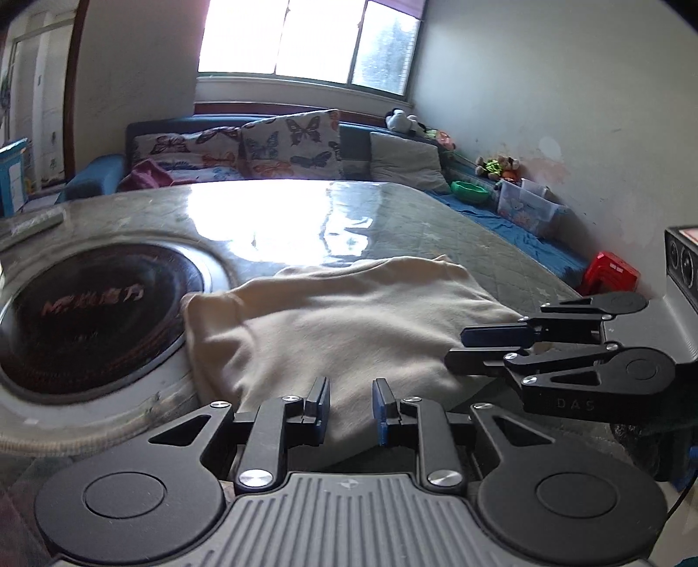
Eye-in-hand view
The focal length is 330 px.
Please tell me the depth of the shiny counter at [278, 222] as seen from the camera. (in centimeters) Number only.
41
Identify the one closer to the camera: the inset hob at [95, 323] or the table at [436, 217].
inset hob
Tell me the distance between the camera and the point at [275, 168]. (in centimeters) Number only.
165
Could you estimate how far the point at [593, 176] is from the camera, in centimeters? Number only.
148
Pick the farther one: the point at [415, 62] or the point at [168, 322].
point at [415, 62]
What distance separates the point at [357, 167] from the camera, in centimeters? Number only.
200
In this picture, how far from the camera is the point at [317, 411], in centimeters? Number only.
11
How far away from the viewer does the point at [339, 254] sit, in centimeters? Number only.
35
